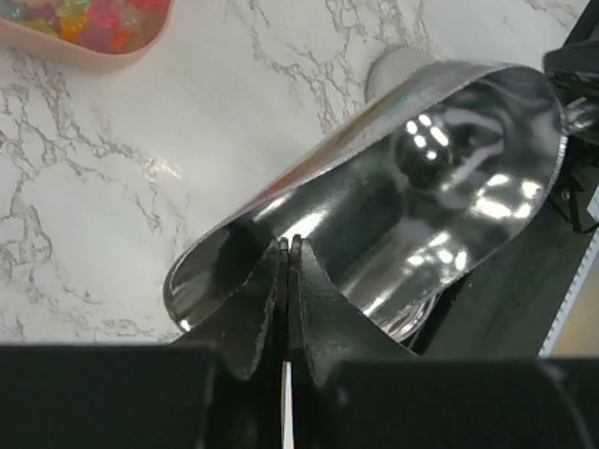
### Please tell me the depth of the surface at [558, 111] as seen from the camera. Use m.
Roughly 0.162 m.

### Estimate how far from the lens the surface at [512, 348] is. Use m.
Roughly 0.504 m.

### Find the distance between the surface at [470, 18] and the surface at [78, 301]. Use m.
Roughly 0.411 m.

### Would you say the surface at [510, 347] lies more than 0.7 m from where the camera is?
No.

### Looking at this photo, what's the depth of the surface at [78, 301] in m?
Roughly 0.331 m.

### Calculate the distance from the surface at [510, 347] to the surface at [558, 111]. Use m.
Roughly 0.387 m.

